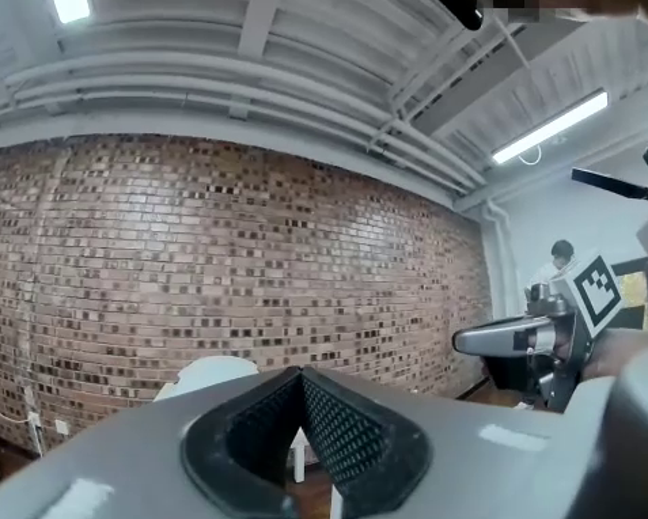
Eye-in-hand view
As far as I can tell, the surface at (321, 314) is 4 feet from the camera.
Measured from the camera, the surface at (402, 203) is 7 feet away.
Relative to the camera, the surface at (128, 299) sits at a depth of 3 feet.
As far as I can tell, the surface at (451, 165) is 7 feet from the camera.
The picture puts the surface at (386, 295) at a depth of 5 feet.
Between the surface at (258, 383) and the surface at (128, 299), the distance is 4 feet.
